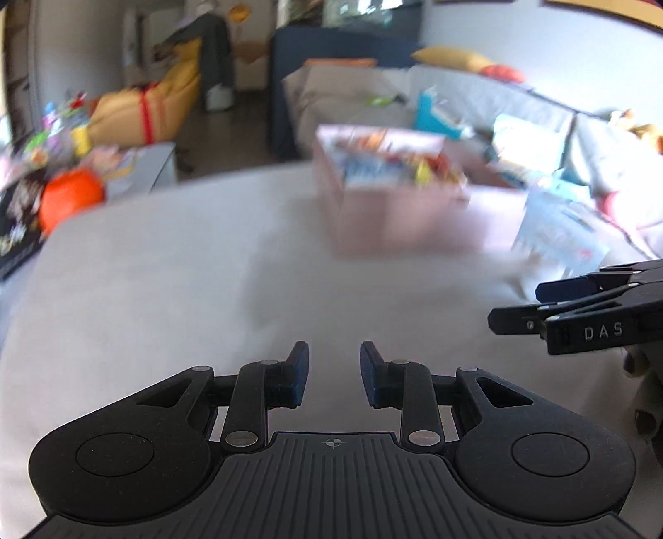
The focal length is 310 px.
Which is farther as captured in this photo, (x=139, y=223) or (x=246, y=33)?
(x=246, y=33)

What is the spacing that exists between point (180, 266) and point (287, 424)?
0.171 meters

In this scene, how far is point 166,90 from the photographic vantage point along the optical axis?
1325mm

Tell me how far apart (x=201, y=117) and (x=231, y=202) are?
3.512 meters

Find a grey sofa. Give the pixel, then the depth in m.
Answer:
(477, 95), 1.117 m

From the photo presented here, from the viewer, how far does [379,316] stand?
0.222m

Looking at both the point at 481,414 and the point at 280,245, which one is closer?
the point at 481,414

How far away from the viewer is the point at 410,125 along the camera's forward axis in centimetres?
103.7

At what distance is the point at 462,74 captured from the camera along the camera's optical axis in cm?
116.9

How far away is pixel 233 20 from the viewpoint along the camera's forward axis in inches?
139.33

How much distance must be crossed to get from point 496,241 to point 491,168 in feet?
0.352

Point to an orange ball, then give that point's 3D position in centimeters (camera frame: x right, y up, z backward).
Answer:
(71,197), at (-46.7, 13.7, -39.2)

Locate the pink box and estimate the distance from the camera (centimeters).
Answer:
[394,216], 25.5 centimeters

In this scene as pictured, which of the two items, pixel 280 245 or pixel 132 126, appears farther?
pixel 132 126

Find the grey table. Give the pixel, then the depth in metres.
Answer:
[166,290], 0.225 metres

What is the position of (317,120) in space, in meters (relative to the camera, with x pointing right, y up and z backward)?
(-0.074, 0.732, -1.351)

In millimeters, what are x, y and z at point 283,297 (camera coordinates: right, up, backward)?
(-37, -17, -231)

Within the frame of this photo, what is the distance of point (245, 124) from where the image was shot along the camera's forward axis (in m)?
2.681

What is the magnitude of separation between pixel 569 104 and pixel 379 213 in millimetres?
1320

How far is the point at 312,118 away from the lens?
1415 millimetres

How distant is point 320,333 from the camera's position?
206 millimetres
